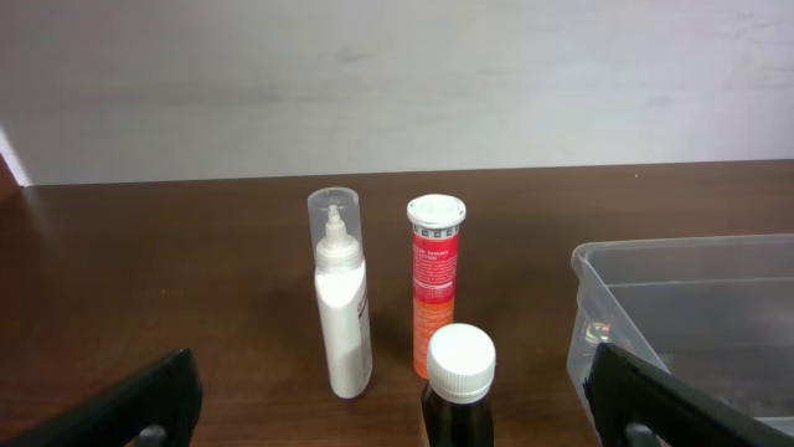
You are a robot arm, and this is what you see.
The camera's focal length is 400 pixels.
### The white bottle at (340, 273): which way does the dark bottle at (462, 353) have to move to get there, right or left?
left

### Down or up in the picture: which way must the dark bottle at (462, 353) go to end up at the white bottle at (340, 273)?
up

